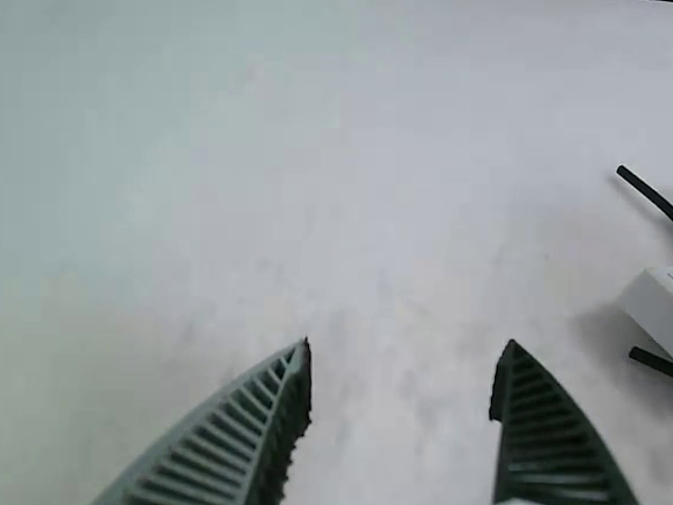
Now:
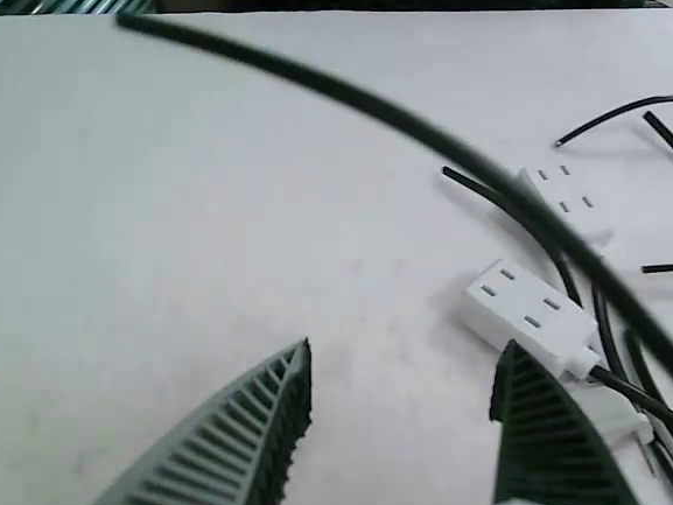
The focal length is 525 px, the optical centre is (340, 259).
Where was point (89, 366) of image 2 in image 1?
[233, 293]
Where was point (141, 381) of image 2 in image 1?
[279, 318]
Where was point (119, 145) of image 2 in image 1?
[276, 86]
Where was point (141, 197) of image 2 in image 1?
[293, 141]
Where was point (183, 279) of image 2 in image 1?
[326, 228]
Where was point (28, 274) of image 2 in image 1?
[185, 196]
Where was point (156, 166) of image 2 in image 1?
[309, 113]
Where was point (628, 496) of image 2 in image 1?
on the gripper
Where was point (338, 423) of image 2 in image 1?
[465, 401]
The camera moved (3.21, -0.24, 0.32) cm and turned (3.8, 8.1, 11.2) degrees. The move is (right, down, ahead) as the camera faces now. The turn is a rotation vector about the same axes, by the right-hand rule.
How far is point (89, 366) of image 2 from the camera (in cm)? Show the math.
Same point in image 1: (233, 293)
Lens distortion: small
With the camera's turn undone = (233, 293) rotated by (-3.8, -8.1, -11.2) degrees = (165, 359)
Disparity in x = 165 − 89 = 76 px
Pixels from centre = 165 − 340 = -175 px
Depth = (focal length × move right − pixels from centre × move ahead) / disparity = (525 × 3.21 − (-175) × 0.32) / 76 = (1685.25 − (-56)) / 76 = 1741.25 / 76 = 22.9 cm
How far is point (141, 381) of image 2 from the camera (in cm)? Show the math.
Same point in image 1: (279, 318)
Lens distortion: small
With the camera's turn undone = (279, 318) rotated by (-3.8, -8.1, -11.2) degrees = (218, 374)
Disparity in x = 218 − 141 = 77 px
Pixels from centre = 218 − 340 = -122 px
Depth = (focal length × move right − pixels from centre × move ahead) / disparity = (525 × 3.21 − (-122) × 0.32) / 77 = (1685.25 − (-39.04)) / 77 = 1724.29 / 77 = 22.4 cm
